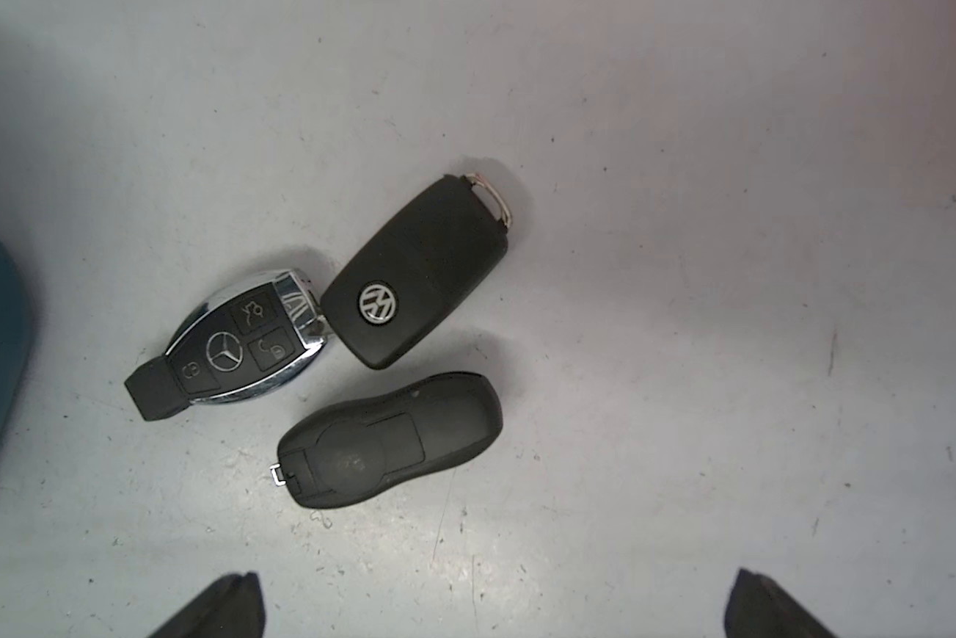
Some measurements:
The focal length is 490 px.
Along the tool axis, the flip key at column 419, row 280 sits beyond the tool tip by 4.2in.
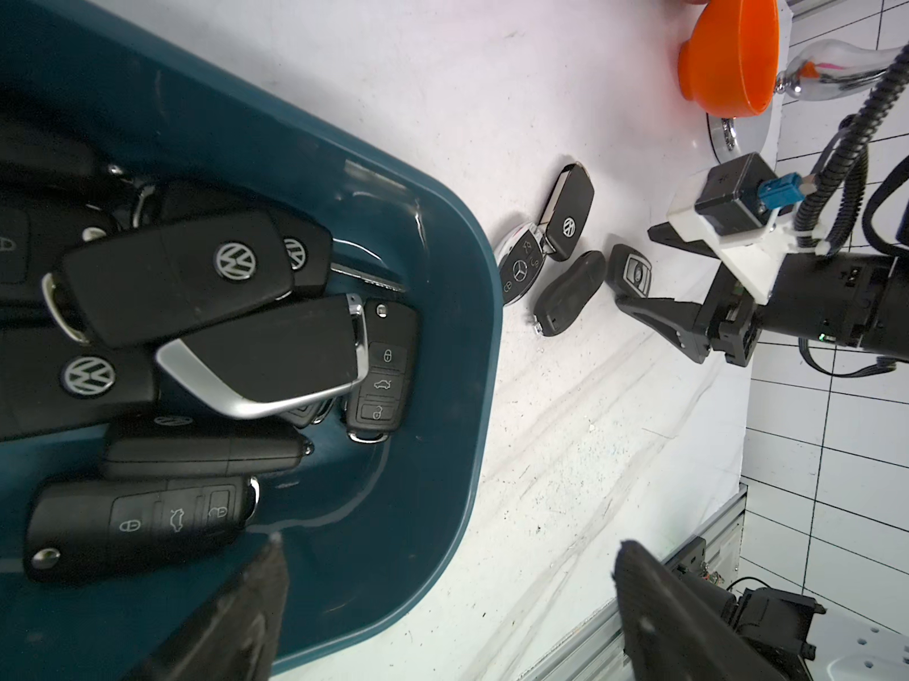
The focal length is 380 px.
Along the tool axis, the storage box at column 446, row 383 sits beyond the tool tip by 4.2in.
